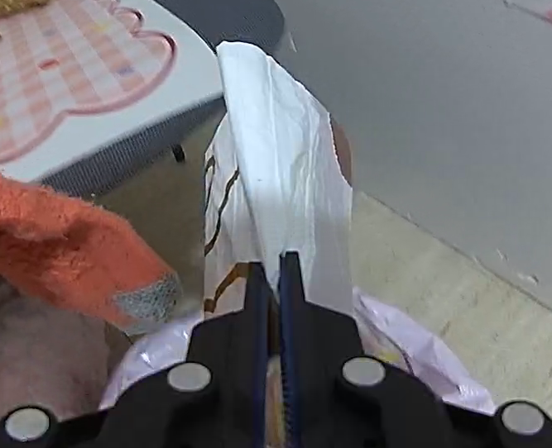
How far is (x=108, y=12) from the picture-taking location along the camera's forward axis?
15.58 inches

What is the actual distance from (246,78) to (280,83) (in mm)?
12

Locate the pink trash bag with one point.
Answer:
[434, 380]

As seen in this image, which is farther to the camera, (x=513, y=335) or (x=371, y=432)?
(x=513, y=335)

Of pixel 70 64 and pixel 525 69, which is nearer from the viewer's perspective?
pixel 70 64

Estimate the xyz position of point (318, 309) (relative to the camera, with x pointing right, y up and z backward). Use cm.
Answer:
(0.9, -1.7, -10.3)

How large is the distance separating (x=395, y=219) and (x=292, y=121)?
2.250 feet

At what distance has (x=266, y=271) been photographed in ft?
0.390

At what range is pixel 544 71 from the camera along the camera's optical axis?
0.458 m

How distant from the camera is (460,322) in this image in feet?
2.216

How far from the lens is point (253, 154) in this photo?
14.1 cm

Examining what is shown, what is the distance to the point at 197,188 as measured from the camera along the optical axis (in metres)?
0.917

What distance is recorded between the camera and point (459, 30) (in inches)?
20.15

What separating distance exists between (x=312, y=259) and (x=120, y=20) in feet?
1.067

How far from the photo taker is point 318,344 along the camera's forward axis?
93 mm

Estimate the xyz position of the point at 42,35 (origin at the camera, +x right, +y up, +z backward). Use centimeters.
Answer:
(-20.7, 16.2, -39.5)

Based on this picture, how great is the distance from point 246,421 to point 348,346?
0.026 m

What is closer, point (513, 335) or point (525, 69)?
point (525, 69)
